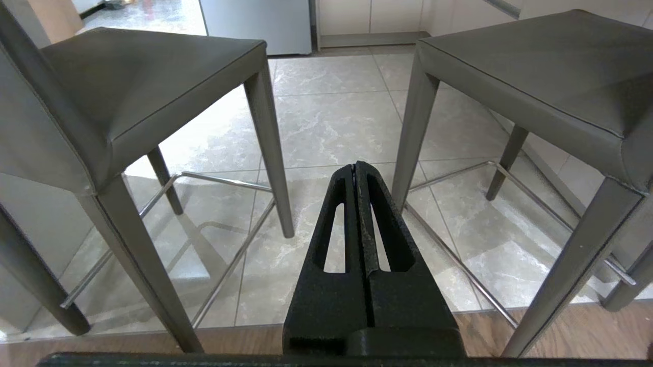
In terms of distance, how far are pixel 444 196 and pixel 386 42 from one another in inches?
54.63

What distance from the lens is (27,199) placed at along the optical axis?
0.802 metres

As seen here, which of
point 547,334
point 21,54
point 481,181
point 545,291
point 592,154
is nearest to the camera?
point 21,54

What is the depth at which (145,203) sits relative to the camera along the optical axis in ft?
3.592

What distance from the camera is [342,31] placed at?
6.680 ft

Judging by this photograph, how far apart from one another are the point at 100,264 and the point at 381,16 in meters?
1.919

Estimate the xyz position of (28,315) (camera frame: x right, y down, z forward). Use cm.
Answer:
(-72.0, 31.6, 78.8)

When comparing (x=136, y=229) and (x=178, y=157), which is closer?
(x=136, y=229)

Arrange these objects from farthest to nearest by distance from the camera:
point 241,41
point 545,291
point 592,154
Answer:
1. point 241,41
2. point 545,291
3. point 592,154

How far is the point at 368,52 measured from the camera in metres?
2.058

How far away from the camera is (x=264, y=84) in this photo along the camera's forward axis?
64.5 cm

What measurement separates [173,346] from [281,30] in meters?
1.738

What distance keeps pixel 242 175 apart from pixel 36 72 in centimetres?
91.0

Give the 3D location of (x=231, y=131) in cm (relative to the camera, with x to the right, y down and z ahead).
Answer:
(-41.4, -22.4, 141.3)

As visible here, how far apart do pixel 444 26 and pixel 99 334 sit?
1957mm

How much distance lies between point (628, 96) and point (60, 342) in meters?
1.153

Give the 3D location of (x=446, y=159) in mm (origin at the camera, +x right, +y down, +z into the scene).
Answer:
(445, -91, 1233)

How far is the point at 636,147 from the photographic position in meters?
0.332

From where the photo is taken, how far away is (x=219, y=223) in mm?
1022

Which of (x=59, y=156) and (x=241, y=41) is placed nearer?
(x=59, y=156)

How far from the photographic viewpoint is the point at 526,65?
481 millimetres

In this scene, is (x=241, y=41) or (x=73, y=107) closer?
(x=73, y=107)

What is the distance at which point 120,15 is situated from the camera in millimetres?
2908
